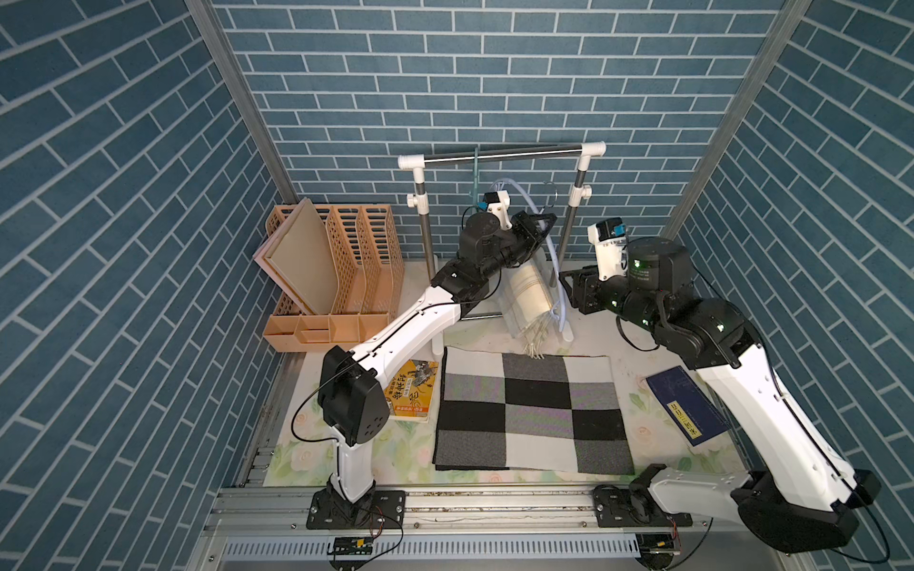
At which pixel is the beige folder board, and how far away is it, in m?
(300, 251), 0.949 m
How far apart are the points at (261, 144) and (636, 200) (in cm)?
107.1
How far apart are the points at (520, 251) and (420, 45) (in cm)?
52.1
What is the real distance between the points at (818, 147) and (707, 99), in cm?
28.2
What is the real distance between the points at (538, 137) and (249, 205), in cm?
76.0
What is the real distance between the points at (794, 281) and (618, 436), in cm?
50.2
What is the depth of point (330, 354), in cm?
48.7
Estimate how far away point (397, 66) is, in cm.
80.0
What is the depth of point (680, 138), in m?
0.939
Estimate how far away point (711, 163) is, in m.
0.963
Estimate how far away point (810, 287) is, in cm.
69.1
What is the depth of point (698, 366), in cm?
42.5
